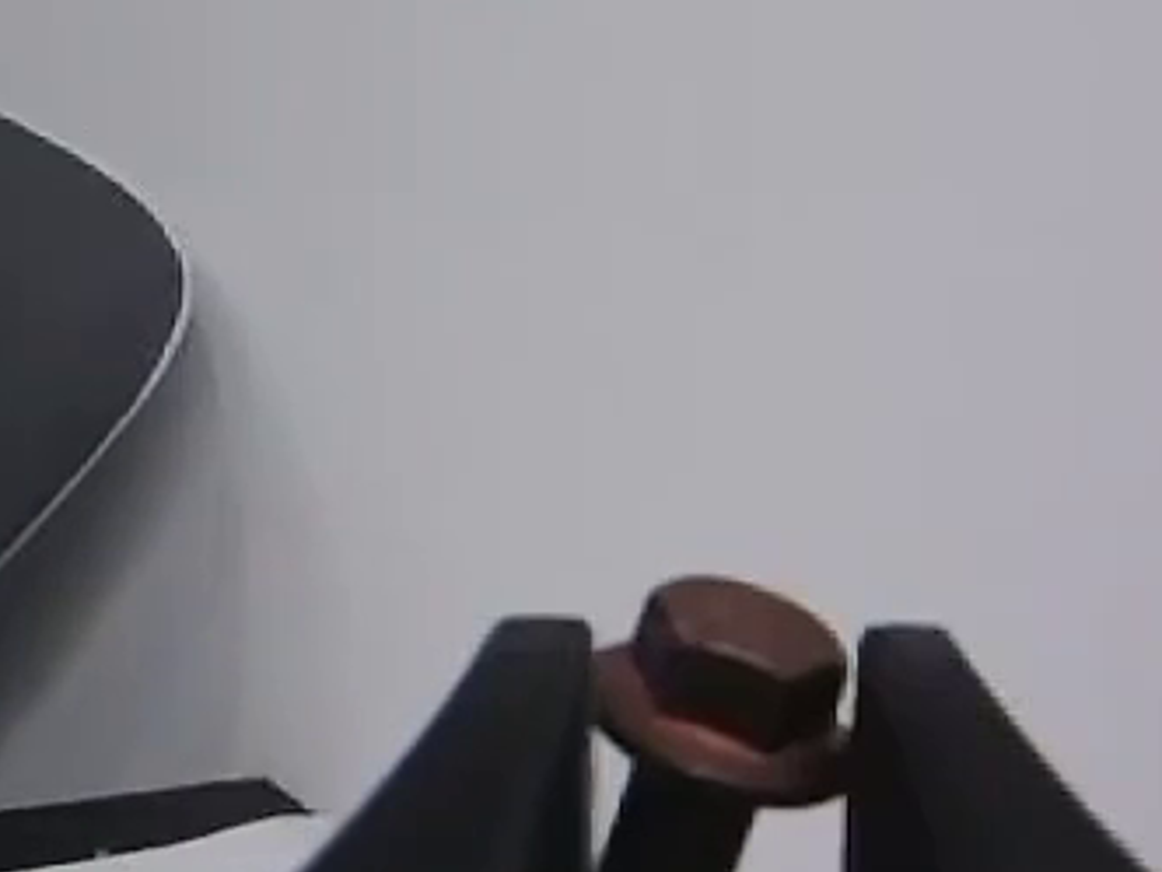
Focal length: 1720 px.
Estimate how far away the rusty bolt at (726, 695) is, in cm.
12.3
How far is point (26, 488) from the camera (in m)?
0.920
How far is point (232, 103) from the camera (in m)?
1.019
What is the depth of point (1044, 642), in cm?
78.8
